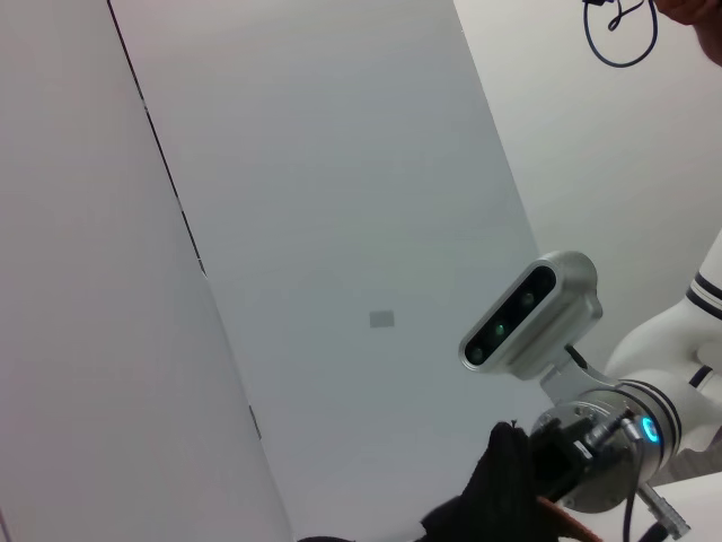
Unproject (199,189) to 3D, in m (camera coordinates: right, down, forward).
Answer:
(-0.199, -0.110, 0.890)

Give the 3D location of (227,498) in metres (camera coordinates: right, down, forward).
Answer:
(-0.145, 0.257, 0.793)

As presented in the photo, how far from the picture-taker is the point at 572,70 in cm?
131.6

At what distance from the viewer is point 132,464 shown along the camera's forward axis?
0.66 meters

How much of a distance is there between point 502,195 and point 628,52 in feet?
2.20

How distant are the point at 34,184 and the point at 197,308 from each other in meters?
0.27

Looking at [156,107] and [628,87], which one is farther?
[628,87]

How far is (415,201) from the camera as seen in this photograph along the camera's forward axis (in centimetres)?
84.0

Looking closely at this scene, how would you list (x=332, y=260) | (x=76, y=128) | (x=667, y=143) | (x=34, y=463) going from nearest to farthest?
(x=34, y=463) < (x=76, y=128) < (x=332, y=260) < (x=667, y=143)

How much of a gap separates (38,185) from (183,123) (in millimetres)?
271

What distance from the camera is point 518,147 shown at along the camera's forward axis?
1359mm

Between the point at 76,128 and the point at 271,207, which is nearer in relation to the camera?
the point at 76,128

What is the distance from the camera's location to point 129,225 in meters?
0.77

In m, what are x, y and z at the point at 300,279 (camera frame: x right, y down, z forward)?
(-0.067, 0.006, 0.876)

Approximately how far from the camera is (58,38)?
76.1 centimetres

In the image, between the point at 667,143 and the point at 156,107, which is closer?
the point at 156,107

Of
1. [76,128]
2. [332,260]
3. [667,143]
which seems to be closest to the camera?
[76,128]

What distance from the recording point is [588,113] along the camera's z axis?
1348mm

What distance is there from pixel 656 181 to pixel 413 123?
2.272 ft

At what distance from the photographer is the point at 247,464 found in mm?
860

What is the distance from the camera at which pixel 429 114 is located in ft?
2.72

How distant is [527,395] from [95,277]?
51.0 centimetres

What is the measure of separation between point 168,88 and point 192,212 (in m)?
0.16
